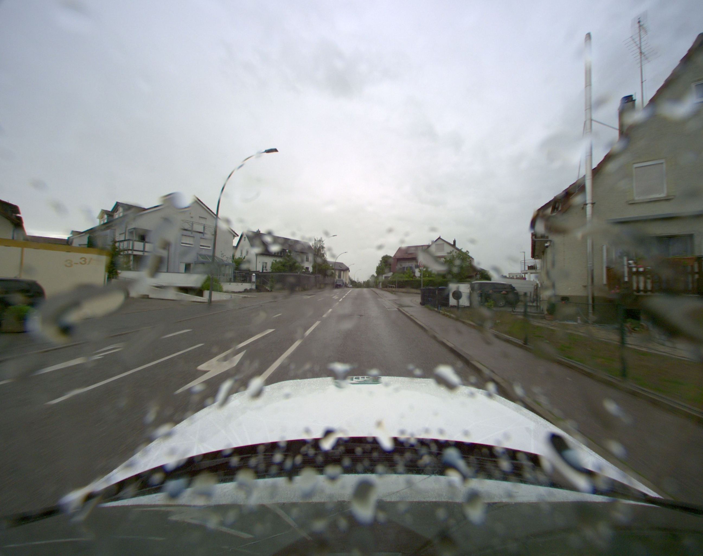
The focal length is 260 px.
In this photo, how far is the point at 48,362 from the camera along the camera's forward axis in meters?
5.28

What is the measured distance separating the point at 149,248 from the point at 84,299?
12954mm

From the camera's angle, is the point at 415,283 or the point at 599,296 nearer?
the point at 599,296

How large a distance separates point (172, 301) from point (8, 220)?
2237 cm

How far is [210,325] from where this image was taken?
939 cm

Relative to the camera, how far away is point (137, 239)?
89.4 feet

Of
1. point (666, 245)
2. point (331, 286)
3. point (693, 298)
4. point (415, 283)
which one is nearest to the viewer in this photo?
point (693, 298)

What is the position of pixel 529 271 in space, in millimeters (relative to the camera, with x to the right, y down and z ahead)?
(17000, -477, 25888)

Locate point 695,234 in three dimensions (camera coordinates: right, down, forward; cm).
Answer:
(1140, -138, 883)

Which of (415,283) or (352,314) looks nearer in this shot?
(352,314)

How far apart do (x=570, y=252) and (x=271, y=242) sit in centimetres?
5160

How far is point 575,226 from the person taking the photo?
34.7ft

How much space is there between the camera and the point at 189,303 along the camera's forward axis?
1592cm

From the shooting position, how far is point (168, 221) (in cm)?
2791

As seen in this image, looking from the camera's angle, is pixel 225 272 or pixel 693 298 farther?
pixel 225 272

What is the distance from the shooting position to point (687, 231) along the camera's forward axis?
8.93 m

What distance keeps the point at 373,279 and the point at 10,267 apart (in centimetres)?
7093

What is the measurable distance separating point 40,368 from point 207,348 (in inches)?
105

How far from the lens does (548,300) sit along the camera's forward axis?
1059cm

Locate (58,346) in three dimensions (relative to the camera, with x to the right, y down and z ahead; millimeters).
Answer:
(-7386, 1723, 6523)

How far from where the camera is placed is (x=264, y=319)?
1068cm

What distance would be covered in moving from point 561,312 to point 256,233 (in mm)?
51929

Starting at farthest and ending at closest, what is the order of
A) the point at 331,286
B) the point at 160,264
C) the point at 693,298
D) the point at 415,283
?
the point at 331,286 → the point at 415,283 → the point at 160,264 → the point at 693,298
